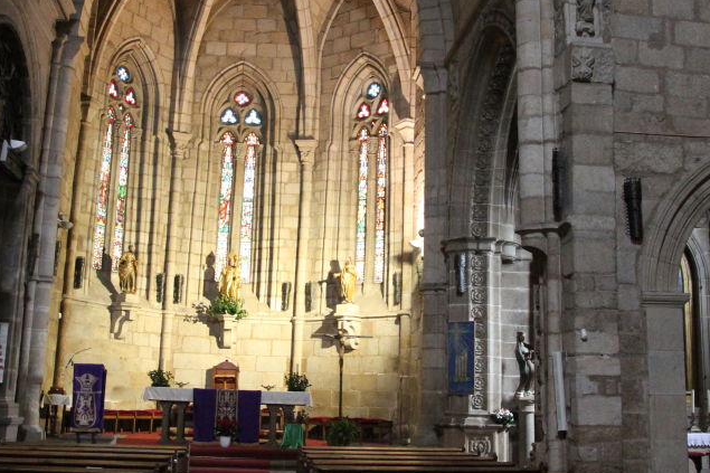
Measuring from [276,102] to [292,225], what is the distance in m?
3.18

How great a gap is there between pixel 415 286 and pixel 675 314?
1030 cm

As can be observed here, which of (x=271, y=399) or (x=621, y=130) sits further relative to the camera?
(x=271, y=399)

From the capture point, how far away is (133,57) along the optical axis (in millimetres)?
21625

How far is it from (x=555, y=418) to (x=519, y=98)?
3.48 m

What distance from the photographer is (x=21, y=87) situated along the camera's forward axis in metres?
14.1

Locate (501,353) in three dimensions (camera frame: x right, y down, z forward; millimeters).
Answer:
(2362, 1882, 15026)

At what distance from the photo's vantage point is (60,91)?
1578 centimetres

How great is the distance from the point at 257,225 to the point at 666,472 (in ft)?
48.5

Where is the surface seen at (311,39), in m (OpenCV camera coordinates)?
(-1.06, -4.78, 22.32)

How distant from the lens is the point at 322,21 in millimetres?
22666

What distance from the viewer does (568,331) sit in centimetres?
963

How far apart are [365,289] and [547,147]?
40.1 ft

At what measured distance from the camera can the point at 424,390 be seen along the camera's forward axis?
15.9 meters

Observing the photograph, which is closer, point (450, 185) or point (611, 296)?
point (611, 296)

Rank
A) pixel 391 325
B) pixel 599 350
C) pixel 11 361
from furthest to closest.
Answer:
pixel 391 325 → pixel 11 361 → pixel 599 350

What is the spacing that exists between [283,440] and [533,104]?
8788 millimetres

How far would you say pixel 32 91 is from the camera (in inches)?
565

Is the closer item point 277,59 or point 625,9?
point 625,9

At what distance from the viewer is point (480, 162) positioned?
15213 millimetres

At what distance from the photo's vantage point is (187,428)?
20889mm

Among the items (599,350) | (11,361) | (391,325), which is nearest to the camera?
(599,350)

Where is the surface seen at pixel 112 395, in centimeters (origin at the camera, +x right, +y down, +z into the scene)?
(-521, 339, 2023)
